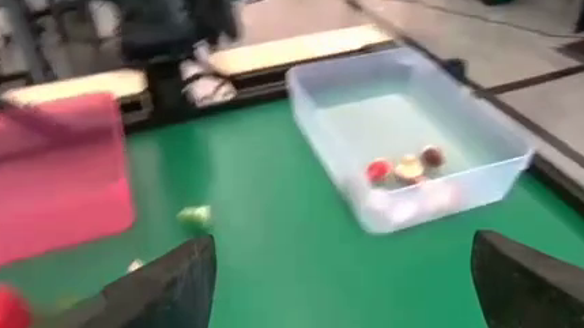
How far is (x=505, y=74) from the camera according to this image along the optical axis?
7.839 feet

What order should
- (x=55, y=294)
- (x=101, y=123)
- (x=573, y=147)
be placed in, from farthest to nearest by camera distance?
1. (x=573, y=147)
2. (x=101, y=123)
3. (x=55, y=294)

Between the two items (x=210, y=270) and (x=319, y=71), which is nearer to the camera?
(x=210, y=270)

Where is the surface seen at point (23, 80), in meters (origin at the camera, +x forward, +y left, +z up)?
(2.131, 1.279, 0.395)

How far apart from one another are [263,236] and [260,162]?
0.124 m

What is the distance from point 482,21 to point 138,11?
3046 mm

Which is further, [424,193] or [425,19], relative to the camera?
[425,19]

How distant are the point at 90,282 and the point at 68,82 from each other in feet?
1.294

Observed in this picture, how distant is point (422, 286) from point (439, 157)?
178 mm

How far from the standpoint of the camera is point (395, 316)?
1.310ft

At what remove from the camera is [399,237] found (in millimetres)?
469

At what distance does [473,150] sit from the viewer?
53.6 centimetres

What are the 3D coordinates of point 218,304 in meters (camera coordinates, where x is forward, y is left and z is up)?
(0.410, 0.069, -0.131)

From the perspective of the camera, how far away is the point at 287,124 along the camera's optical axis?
0.635m

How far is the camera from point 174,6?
32.5cm

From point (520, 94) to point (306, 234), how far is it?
2.139m

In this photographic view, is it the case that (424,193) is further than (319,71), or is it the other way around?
(319,71)

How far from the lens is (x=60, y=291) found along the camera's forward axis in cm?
41.5

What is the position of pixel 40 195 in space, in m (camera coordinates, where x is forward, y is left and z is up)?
(0.502, 0.286, -0.036)

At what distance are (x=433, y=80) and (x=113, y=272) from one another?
1.507ft

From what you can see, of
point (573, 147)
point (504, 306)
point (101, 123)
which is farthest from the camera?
point (573, 147)

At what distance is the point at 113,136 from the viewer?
1.892ft

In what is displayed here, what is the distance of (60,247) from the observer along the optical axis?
0.448m
